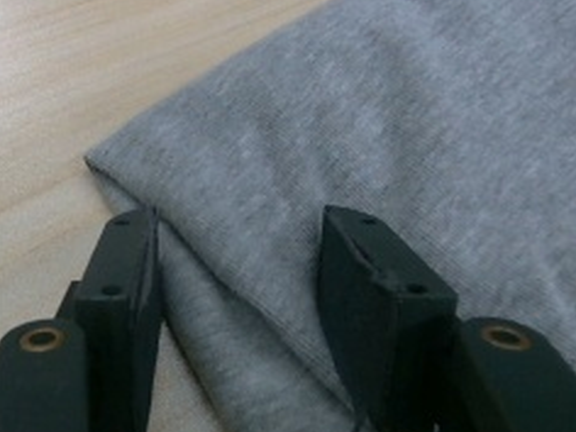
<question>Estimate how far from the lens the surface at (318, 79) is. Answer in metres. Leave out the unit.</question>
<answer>0.116</answer>
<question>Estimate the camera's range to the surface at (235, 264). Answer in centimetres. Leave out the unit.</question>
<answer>9.3</answer>
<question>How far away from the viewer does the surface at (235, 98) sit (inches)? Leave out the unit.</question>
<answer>4.4</answer>
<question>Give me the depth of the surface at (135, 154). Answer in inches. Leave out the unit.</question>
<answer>4.1</answer>
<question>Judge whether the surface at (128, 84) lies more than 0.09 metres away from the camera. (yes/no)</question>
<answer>Yes.</answer>
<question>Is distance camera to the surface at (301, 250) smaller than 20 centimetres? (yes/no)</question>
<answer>Yes.</answer>
